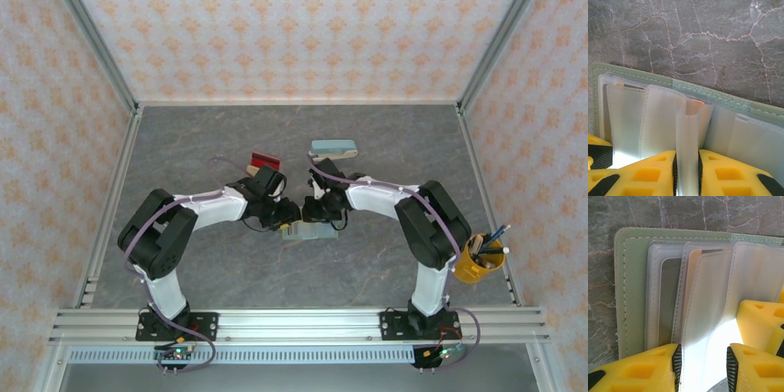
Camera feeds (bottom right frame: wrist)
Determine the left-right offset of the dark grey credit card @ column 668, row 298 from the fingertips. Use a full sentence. Compared with the fingertips, the dark grey credit card @ column 668, row 298 sits off to the side by 16 millimetres to the left.
